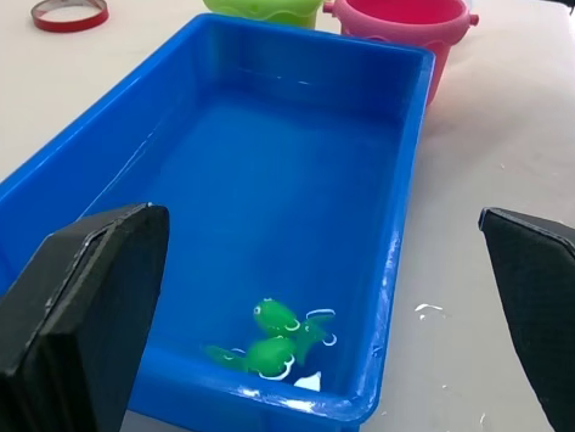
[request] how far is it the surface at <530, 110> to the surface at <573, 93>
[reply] 7.3 cm
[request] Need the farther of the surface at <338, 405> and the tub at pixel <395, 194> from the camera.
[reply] The tub at pixel <395, 194>
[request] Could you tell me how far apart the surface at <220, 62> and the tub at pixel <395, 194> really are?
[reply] 23.5 cm
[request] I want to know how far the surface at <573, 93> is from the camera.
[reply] 48.0 cm
